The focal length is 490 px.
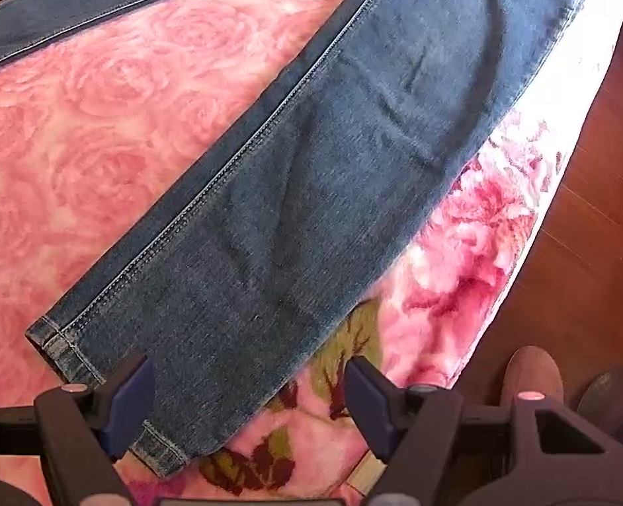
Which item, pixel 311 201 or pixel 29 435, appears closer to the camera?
pixel 29 435

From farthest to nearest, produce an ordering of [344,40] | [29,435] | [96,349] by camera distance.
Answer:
[344,40] > [96,349] > [29,435]

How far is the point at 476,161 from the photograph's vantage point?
0.389 m

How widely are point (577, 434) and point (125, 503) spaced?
7.9 cm

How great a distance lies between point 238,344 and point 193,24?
354 millimetres

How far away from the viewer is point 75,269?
1.091ft

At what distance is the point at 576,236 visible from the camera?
3.402ft

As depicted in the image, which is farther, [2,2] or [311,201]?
[2,2]

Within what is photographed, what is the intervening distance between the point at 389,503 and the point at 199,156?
14.26 inches

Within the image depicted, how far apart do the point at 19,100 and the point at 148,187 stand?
206 millimetres

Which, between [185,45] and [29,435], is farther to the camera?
[185,45]

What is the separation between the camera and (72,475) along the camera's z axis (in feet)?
0.210

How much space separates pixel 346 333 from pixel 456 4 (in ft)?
1.269

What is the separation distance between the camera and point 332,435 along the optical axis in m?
0.284

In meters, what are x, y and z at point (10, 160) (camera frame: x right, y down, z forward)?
(-0.273, -0.086, 0.385)

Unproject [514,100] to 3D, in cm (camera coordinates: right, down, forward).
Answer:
(19.4, -14.1, 42.1)

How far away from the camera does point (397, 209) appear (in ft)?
1.188

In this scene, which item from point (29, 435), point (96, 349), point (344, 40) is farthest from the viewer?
point (344, 40)

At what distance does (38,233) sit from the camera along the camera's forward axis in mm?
346

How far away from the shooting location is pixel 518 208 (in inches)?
14.66

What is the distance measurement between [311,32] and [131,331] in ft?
1.119

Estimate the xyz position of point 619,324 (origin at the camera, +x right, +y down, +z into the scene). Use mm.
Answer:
(709, 163, 960)

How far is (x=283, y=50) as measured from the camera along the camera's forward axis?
1.487 ft
